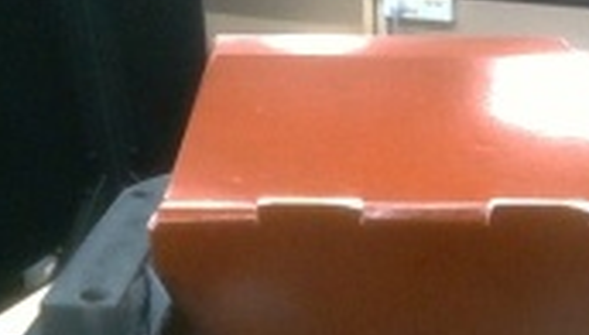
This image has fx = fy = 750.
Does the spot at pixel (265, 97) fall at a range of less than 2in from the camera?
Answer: no
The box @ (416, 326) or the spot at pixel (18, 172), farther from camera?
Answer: the spot at pixel (18, 172)
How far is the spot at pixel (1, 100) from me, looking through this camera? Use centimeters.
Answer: 152.5cm
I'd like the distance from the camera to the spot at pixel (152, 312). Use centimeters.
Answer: 7.8cm
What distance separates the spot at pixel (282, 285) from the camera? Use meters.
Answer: 0.077m
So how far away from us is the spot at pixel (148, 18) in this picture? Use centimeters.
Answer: 151.9cm
